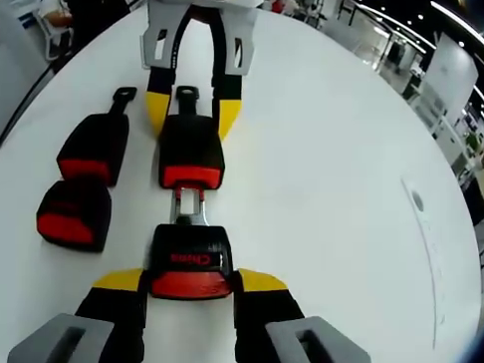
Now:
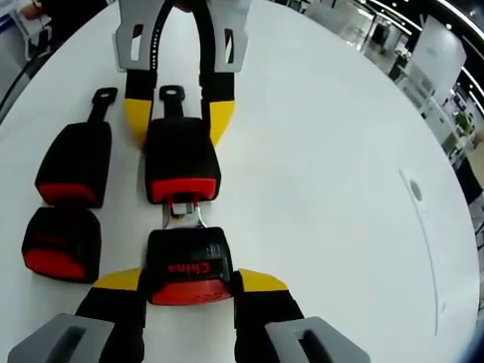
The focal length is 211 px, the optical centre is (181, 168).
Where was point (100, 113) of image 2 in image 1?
[119, 107]
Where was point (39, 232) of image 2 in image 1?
[54, 201]
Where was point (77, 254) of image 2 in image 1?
[88, 222]
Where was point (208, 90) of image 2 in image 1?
[219, 90]
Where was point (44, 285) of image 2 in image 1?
[52, 252]
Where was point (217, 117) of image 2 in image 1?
[225, 114]
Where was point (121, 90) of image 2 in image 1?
[142, 86]
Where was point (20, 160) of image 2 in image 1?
[41, 143]
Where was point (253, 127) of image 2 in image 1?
[260, 129]
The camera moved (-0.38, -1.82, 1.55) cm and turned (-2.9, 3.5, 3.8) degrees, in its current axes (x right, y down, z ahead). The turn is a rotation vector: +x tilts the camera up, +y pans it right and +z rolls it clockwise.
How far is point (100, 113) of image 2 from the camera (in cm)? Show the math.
Match in image 1: (119, 107)
Lens distortion: too large to triangulate
Depth: about 20.8 cm
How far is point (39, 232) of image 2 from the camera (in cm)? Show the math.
Match in image 1: (54, 201)
Lens distortion: too large to triangulate
Depth: about 10.6 cm
